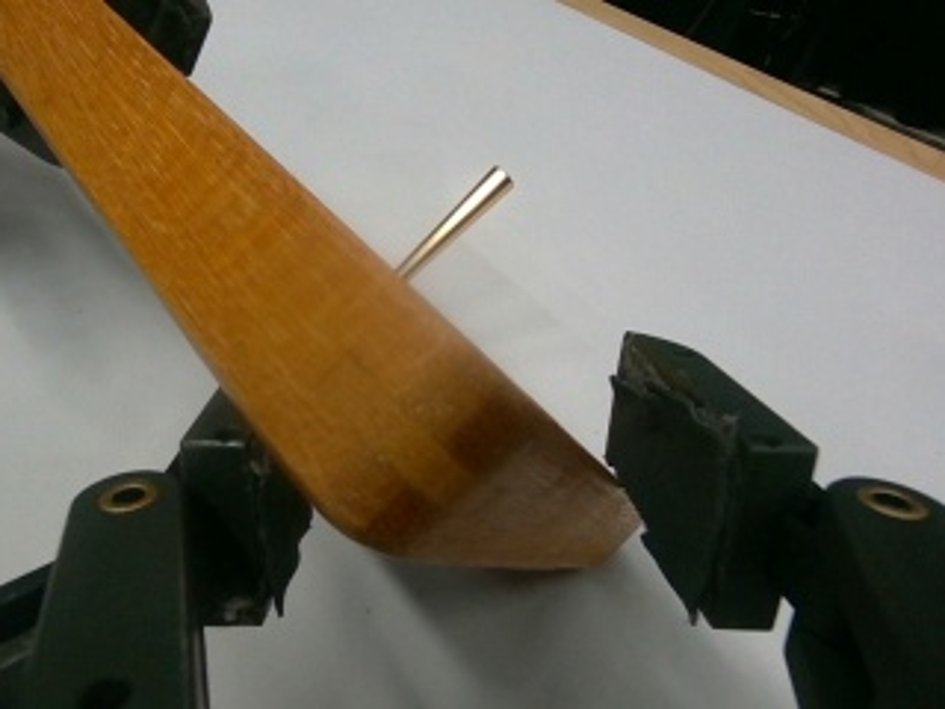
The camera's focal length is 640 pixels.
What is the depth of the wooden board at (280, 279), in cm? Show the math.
Physical size: about 2.1 cm
Edge pixels: (206, 359), (337, 219)
Size in pixels = sqrt((337 - 206)^2 + (359 - 219)^2) = 192 px
Depth = focal length * physical size / size in pixels = 640 * 2.1 / 192 = 7.0 cm
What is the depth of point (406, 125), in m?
0.29
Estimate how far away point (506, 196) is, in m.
0.26
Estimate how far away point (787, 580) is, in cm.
7.2
